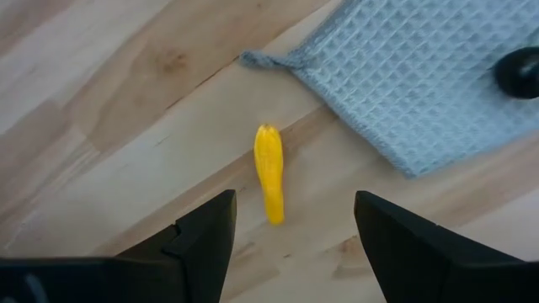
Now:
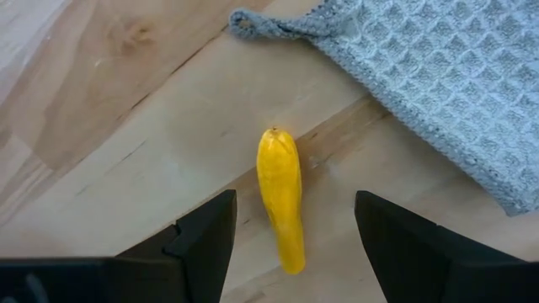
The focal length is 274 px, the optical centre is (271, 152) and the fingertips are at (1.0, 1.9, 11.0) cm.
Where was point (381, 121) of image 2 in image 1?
[332, 121]
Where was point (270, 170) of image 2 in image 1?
[264, 151]
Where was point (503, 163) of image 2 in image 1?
[400, 147]
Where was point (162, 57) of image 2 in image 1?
[192, 75]
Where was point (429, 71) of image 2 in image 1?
[361, 91]
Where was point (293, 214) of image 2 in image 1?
[278, 181]
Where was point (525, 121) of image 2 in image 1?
[411, 122]
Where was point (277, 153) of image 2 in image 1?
[269, 140]
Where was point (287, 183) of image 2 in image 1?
[274, 160]
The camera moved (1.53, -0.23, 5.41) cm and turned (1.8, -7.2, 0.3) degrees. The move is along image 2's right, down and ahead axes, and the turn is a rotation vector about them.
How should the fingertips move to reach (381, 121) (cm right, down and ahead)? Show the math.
Same point in image 1: (332, 121)
Lens distortion: small
With the camera's turn undone = (332, 121) rotated by (-1.8, 7.2, -0.3) degrees = (369, 128)
Shift in x = 369 − 381 = -12 px
Pixels from centre = 369 − 271 = 98 px
Depth = (focal length × move right − pixels from centre × move ahead) ÷ shift = (274 × 1.53 − 98 × 5.41) ÷ (-12) = (419.22 − 530.18) ÷ (-12) = -110.96 ÷ (-12) = 9.2 cm
Right of the camera = (x − centre x) × depth ÷ focal length = (381 − 271) × 9.2 ÷ 274 = 3.7 cm
Down from the camera = (y − centre y) × depth ÷ focal length = (121 − 152) × 9.2 ÷ 274 = -1.0 cm
From the fingertips = (right, down, depth) − fingertips = (3.7, -1.0, 9.2) − (1.0, 1.9, 11.0) = (2.7, -2.9, -1.8) cm
Is that point where the fingertips would close? no
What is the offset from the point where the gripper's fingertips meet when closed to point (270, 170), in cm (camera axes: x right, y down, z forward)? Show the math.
Same point in image 1: (264, 151)
Lens distortion: small
With the camera's turn undone = (264, 151) rotated by (-1.8, 7.2, -0.3) degrees = (299, 160)
Shift in x = 299 − 270 = 29 px
Pixels from centre = 299 − 271 = 28 px
Depth = (focal length × move right − pixels from centre × move ahead) ÷ shift = (274 × 1.53 − 28 × 5.41) ÷ 29 = (419.22 − 151.48) ÷ 29 = 267.74 ÷ 29 = 9.2 cm
Right of the camera = (x − centre x) × depth ÷ focal length = (270 − 271) × 9.2 ÷ 274 = 0.0 cm
Down from the camera = (y − centre y) × depth ÷ focal length = (170 − 152) × 9.2 ÷ 274 = 0.6 cm
From the fingertips = (right, down, depth) − fingertips = (0.0, 0.6, 9.2) − (1.0, 1.9, 11.0) = (-1.0, -1.3, -1.8) cm
Is that point where the fingertips would close? no
